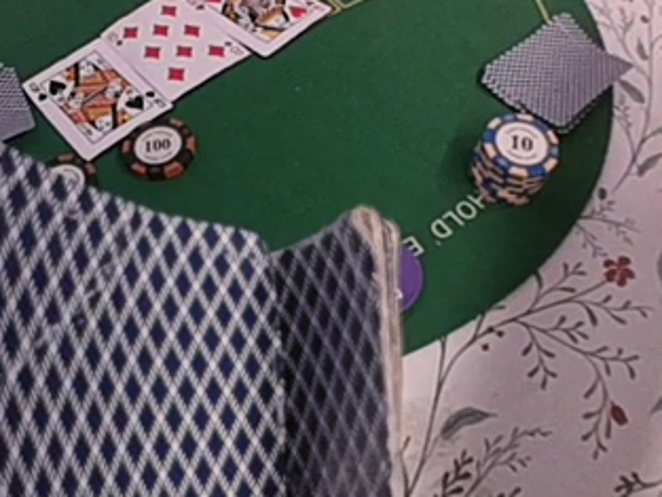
distance from camera to point column 483, row 246 - 36 cm.
distance from camera to point column 79, row 468 - 6 cm.
distance from camera to point column 462, row 125 - 40 cm.
distance from camera to point column 146, row 66 - 42 cm.
